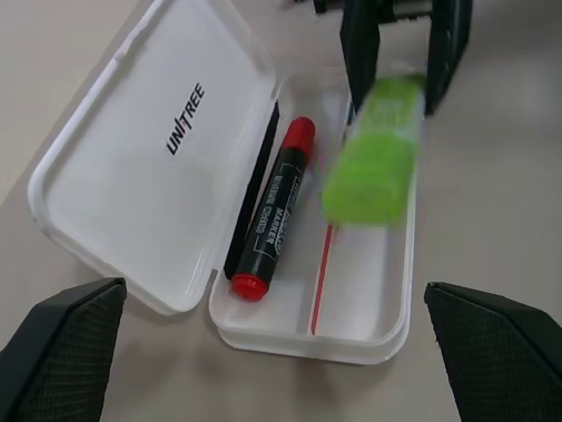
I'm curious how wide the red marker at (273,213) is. 0.018 meters
